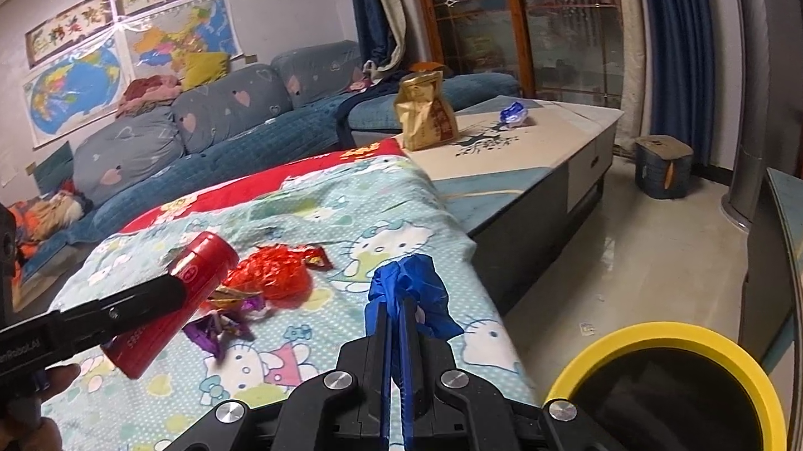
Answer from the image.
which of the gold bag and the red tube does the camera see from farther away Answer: the gold bag
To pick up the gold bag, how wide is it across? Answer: 181 mm
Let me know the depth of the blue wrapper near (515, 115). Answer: 1135 mm
